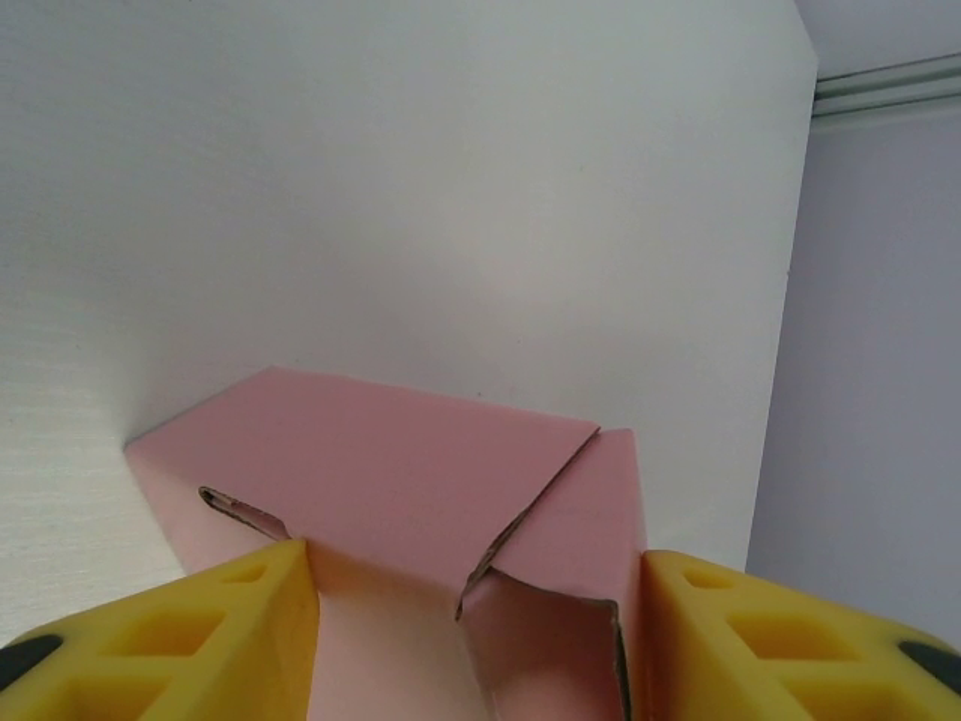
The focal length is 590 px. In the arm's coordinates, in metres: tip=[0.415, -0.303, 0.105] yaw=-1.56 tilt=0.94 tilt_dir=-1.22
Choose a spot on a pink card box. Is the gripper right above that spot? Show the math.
Pink card box: at (389, 466)
Where the gripper would land: (200, 455)
Gap right in the image: about -0.001 m
Gap up in the image: about 0.014 m
Image right, in the arm's axes = (cos(yaw), sin(yaw)) = (cos(-1.56), sin(-1.56)) = (0.011, -1.000)
Image up, in the arm's axes = (-sin(yaw), cos(yaw)) = (1.000, 0.011)
Move = gap right * image right + gap up * image up = -0.001 * (0.011, -1.000) + 0.014 * (1.000, 0.011) = (0.014, 0.001) m
Target = tip + move = (0.415, -0.303) + (0.014, 0.001) = (0.429, -0.302) m
Distance to move = sqrt(0.014^2 + 0.001^2) = 0.014 m
Lined up (within 0.02 m)? 0.014 < 0.02, so yes
